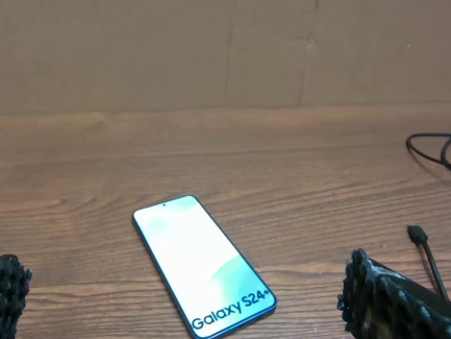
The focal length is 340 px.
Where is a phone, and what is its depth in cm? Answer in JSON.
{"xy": [223, 296], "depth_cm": 27.5}
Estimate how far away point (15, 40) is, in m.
0.539
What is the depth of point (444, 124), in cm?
58.7
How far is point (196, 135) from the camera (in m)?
0.537
